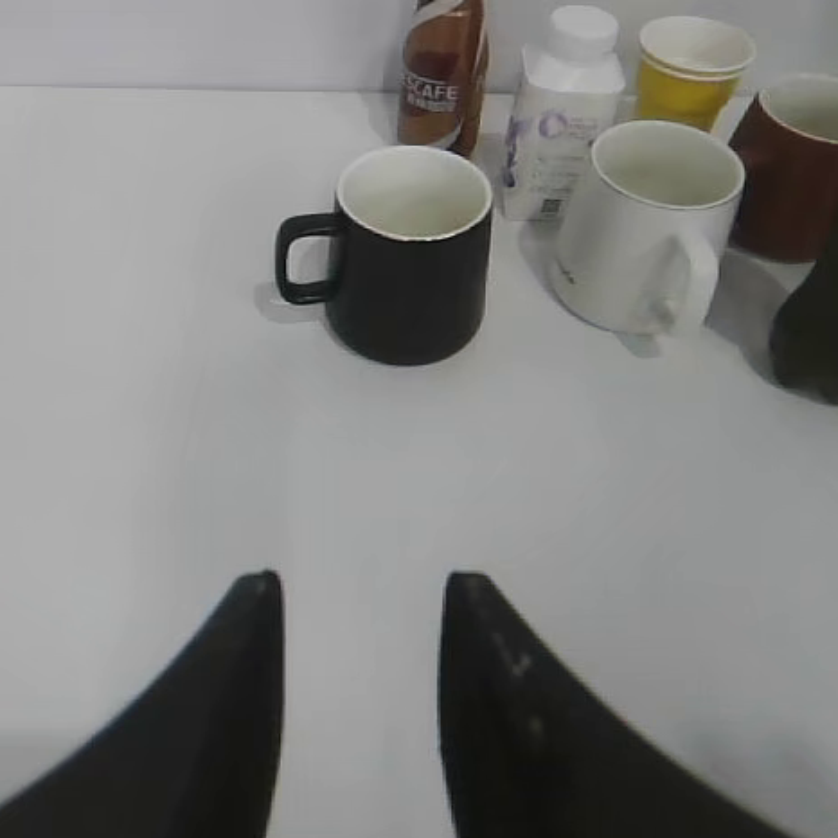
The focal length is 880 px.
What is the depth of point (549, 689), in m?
0.087
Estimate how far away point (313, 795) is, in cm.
32.9
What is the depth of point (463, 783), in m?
0.101
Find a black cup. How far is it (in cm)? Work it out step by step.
Location: (394, 304)
Opposite edges: (377, 359), (388, 147)
Apparent span = √((388 - 377)² + (359 - 147)²) = 212 px
True span ≈ 11.4 cm
Distance = focal length · true span / apparent span = 880 · 11.4 / 212 = 47.3 cm
